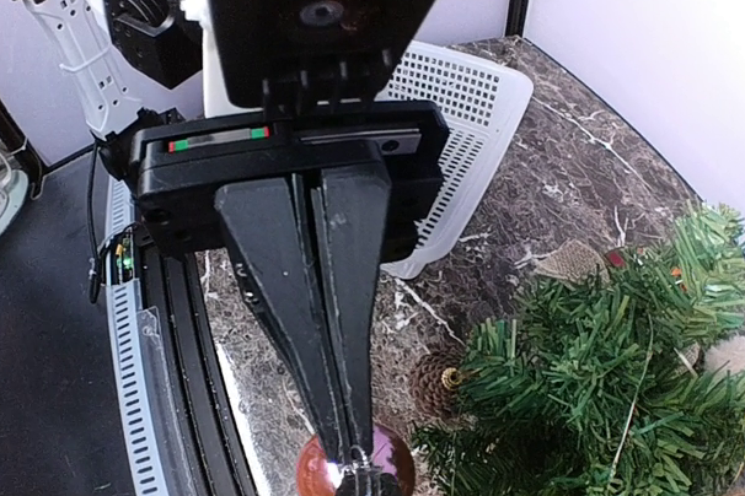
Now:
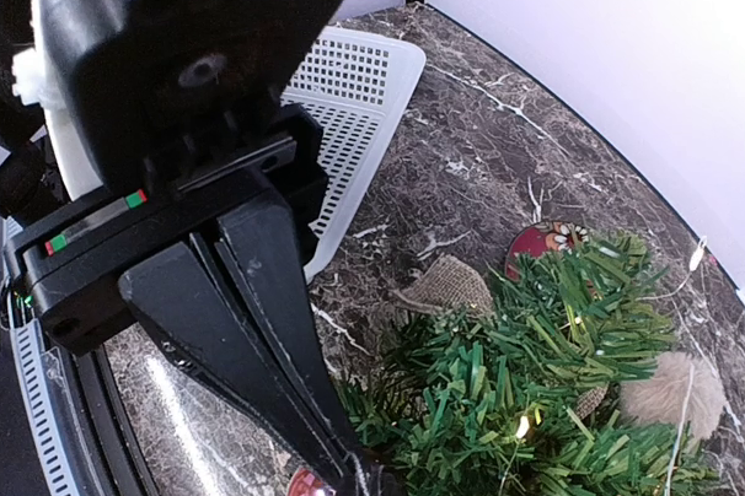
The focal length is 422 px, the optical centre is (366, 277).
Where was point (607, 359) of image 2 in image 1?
[712, 307]
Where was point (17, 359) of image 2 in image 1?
[111, 313]
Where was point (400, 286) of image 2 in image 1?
[498, 288]
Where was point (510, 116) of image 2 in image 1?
[601, 149]
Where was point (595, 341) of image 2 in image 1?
[702, 291]
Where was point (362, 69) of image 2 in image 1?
[472, 91]
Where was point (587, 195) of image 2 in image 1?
[665, 228]
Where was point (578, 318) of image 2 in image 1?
[688, 271]
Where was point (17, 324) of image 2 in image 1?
[115, 282]
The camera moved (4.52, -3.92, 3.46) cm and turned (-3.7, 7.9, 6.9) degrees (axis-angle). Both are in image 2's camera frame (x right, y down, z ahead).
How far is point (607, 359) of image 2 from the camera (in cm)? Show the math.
Match in image 1: (712, 307)
Lens distortion: too large to triangulate
Depth by eye ~ 11.9 cm
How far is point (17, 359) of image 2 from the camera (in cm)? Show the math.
Match in image 1: (111, 313)
Lens distortion: too large to triangulate
Depth by eye ~ 37.2 cm
